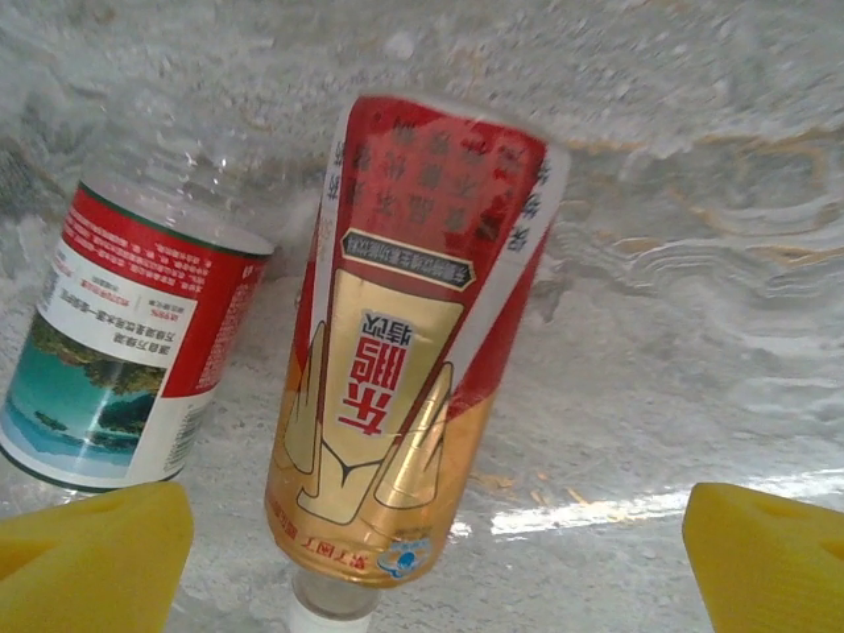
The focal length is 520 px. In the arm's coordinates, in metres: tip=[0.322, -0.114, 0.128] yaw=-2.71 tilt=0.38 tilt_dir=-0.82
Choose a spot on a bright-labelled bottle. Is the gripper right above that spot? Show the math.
Bright-labelled bottle: pixel (443, 190)
Going straight down, the gripper lands at: (459, 425)
Gap right in the picture ≈ -0.003 m
Gap up in the picture ≈ 0.064 m
Picture right, in the arm's axes = (cos(yaw), sin(yaw)) = (cos(-2.71), sin(-2.71)) = (-0.908, -0.418)
Picture up, in the arm's axes = (-sin(yaw), cos(yaw)) = (0.418, -0.908)
Move = gap right × picture right + gap up × picture up = -0.003 × (-0.908, -0.418) + 0.064 × (0.418, -0.908) = (0.029, -0.057) m
Target = tip + move = (0.322, -0.114) + (0.029, -0.057) = (0.351, -0.171) m
Length of the move = √(0.029² + (-0.057)²) = 0.064 m
Lined up (within 0.02 m)? 0.064 ≥ 0.02, so no
